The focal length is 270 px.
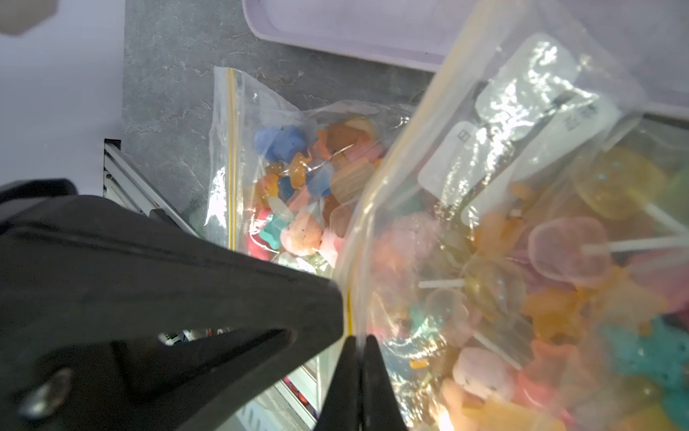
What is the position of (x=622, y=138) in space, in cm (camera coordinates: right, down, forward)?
(9.1, -2.3, 8.4)

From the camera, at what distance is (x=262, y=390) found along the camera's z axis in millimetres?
84

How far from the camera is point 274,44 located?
0.20m

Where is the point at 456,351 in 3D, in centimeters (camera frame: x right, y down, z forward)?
(4.6, 5.1, 11.3)

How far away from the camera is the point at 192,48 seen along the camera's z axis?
269 millimetres

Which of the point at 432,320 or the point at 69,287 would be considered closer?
the point at 69,287

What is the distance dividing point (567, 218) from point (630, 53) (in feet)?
0.19

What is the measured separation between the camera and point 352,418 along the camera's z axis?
0.210 ft

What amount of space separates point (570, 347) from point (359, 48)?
0.522 feet

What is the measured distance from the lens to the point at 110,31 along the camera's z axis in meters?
0.39

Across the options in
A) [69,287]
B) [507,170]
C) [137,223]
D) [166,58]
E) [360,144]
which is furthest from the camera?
[166,58]

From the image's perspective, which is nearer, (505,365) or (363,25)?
(505,365)

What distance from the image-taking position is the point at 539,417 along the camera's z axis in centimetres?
9.8

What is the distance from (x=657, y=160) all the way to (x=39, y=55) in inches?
23.34

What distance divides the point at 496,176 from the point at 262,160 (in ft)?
0.49

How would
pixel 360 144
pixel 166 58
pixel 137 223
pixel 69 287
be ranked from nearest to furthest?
pixel 69 287 → pixel 137 223 → pixel 360 144 → pixel 166 58

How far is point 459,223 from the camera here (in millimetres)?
110

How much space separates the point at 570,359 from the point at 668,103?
86 millimetres

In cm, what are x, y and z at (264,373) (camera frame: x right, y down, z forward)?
(-2.2, 4.1, 8.1)

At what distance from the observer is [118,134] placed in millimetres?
458

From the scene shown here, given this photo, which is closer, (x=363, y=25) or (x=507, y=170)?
(x=507, y=170)

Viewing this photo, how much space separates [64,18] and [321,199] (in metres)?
0.46

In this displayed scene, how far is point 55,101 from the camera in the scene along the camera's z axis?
39.4 centimetres
